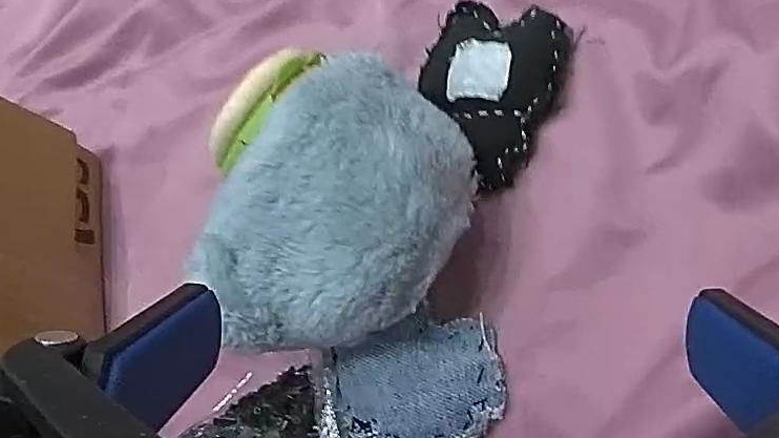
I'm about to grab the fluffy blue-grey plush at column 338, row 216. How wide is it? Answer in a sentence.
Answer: I'd say 6.5 cm.
